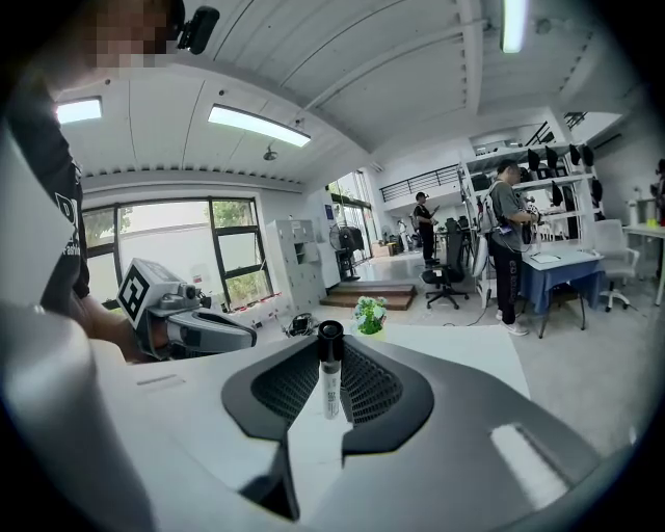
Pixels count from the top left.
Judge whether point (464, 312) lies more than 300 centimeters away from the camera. No
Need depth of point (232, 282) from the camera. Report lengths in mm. Around 2655 millimeters
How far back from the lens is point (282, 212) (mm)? Around 3315 millimeters
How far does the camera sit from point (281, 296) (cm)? Around 287.4 centimeters
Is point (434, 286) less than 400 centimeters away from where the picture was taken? Yes
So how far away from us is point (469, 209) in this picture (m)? Around 1.851 meters
